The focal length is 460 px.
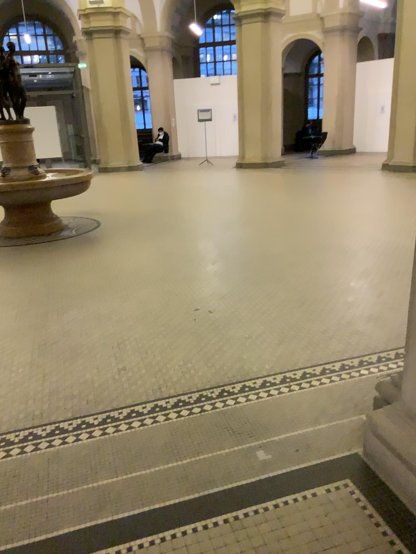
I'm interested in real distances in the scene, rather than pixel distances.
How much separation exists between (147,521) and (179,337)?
1540 mm

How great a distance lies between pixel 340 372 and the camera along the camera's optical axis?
262 centimetres

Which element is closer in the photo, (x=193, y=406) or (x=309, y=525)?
(x=309, y=525)

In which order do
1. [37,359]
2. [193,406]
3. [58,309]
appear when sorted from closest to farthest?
1. [193,406]
2. [37,359]
3. [58,309]

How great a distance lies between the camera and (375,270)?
426 centimetres

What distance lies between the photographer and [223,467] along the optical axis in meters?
1.95

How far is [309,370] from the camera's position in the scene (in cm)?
267

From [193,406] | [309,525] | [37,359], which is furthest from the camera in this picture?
[37,359]

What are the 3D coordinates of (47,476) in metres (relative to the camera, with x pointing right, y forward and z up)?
(-0.68, 1.95, -0.87)

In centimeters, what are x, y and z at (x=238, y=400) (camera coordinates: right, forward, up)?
(17, 242, -68)

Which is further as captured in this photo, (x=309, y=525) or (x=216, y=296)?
(x=216, y=296)

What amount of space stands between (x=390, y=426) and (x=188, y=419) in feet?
3.12

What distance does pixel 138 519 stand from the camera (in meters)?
1.71

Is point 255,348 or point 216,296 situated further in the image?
point 216,296

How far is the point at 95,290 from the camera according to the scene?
13.6ft

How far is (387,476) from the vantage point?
1807 mm

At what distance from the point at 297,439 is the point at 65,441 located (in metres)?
1.08

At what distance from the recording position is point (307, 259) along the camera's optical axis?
4660mm

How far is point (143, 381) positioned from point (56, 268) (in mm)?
2590

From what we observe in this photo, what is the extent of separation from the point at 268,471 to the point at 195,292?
2204 millimetres

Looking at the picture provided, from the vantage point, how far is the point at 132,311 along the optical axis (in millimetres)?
3645

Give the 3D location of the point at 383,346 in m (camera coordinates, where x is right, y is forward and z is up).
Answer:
(1.11, 2.89, -0.48)

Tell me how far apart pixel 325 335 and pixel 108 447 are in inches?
64.1
